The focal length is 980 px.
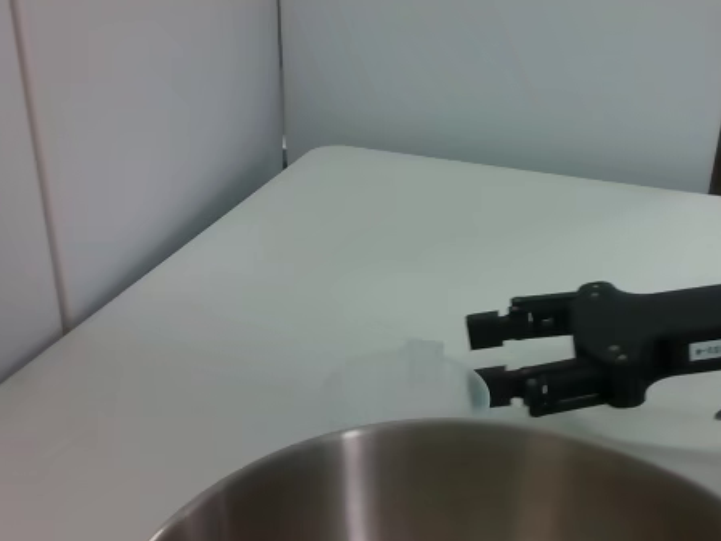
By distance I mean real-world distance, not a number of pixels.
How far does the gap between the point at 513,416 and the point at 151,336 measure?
0.224m

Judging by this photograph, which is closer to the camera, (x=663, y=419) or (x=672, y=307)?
(x=672, y=307)

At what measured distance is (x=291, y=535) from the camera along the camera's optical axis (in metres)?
0.347

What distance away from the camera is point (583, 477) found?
350 millimetres

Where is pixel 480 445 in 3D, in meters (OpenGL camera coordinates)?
(0.045, -0.065, -0.361)

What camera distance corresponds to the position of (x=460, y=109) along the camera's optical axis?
0.878 meters

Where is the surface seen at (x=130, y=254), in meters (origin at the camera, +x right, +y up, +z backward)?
(-0.158, 0.011, -0.680)

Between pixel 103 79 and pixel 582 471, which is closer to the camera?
pixel 582 471

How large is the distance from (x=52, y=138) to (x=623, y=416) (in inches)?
14.07

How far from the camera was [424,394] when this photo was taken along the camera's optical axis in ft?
1.768

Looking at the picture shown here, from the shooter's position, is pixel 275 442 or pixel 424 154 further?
pixel 424 154

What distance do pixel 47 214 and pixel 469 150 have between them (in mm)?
428

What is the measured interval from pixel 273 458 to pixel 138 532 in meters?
0.132

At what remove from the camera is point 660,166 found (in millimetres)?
835

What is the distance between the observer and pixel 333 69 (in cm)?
90.8

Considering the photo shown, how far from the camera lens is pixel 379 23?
871mm

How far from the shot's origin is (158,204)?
2.338ft
